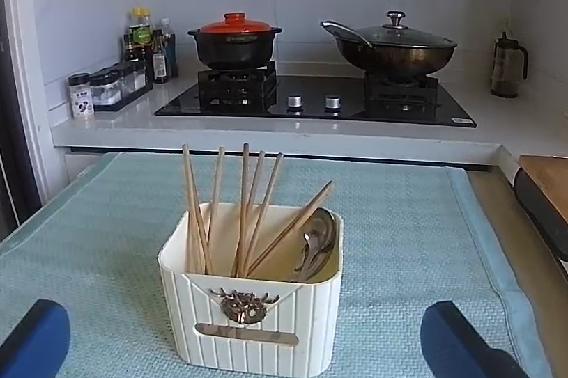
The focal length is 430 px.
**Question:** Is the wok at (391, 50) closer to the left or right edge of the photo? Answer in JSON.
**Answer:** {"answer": "right"}

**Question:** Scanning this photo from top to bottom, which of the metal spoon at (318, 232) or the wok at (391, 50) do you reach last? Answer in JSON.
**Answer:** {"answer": "the metal spoon"}

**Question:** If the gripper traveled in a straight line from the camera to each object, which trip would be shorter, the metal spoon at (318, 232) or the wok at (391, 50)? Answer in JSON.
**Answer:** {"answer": "the metal spoon"}

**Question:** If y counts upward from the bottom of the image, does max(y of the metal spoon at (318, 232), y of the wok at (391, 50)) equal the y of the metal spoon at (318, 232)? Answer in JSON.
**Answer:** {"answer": "no"}

